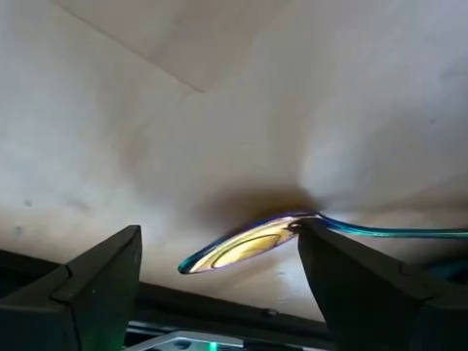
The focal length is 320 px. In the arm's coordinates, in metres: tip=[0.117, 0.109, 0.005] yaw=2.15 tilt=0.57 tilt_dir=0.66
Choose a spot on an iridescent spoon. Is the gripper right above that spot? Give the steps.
Iridescent spoon: pixel (258, 238)
Going straight down, the gripper lands at: (216, 219)
Offset right in the picture ~ 0.016 m
Offset up in the picture ~ -0.010 m
Picture right, in the arm's axes = (cos(yaw), sin(yaw)) = (cos(2.15), sin(2.15)) = (-0.547, 0.837)
Picture up, in the arm's axes = (-sin(yaw), cos(yaw)) = (-0.837, -0.547)
Move = offset right * picture right + offset up * picture up = 0.016 * (-0.547, 0.837) + (-0.010) * (-0.837, -0.547) = (0.000, 0.019) m
Goal = tip + move = (0.117, 0.109) + (0.000, 0.019) = (0.117, 0.128) m
Length of the move = sqrt(0.000**2 + 0.019**2) = 0.019 m
Lined up (within 0.02 m)? 0.019 < 0.02, so yes
